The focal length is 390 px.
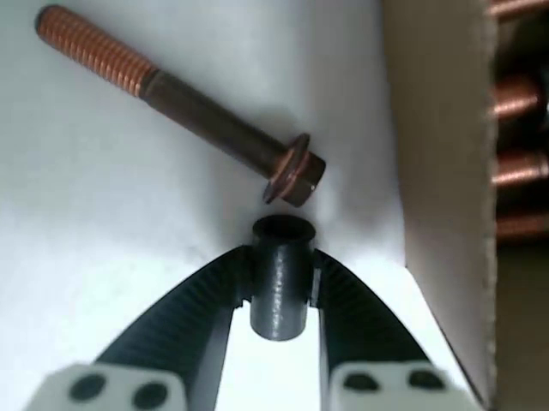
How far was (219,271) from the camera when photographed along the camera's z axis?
0.356ft

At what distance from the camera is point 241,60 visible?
0.093 m

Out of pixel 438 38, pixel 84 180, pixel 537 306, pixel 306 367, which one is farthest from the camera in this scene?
pixel 306 367

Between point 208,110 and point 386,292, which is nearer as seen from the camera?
point 208,110

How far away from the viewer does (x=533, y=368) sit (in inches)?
2.92

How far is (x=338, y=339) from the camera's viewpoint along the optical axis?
0.088m

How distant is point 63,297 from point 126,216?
41 mm

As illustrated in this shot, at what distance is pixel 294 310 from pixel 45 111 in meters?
0.085

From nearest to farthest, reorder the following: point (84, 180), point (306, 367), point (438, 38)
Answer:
point (438, 38), point (84, 180), point (306, 367)

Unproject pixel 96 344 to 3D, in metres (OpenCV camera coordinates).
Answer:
(-0.065, 0.049, 0.136)

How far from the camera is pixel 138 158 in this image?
106mm

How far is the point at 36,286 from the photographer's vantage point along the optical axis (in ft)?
0.416

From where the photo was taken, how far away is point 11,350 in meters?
0.140

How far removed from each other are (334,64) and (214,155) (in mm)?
39

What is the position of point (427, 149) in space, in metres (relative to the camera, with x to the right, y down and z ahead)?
(0.029, -0.011, 0.077)

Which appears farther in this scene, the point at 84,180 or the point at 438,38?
the point at 84,180

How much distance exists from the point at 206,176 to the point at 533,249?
89 millimetres

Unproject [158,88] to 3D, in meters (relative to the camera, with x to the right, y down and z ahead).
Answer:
(-0.028, -0.027, 0.088)

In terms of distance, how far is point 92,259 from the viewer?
121 mm

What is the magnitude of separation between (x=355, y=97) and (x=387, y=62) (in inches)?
0.41

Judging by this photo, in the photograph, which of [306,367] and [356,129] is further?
[306,367]

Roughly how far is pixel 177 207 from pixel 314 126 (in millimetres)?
46

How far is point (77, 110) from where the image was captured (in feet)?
0.333
